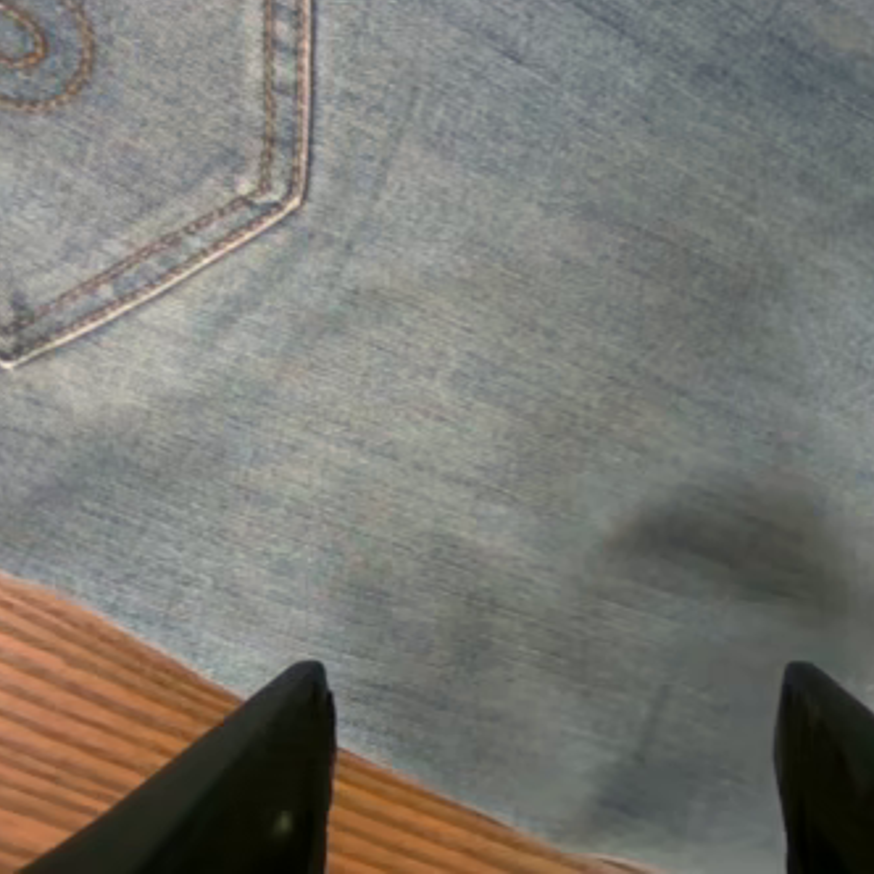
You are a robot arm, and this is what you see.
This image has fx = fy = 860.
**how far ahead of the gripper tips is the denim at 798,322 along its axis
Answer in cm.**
13.2 centimeters.

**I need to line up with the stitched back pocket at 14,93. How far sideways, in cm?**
10.6 centimeters left.

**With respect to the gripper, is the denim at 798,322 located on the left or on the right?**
Right.

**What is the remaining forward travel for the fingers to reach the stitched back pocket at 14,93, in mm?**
103 millimeters.

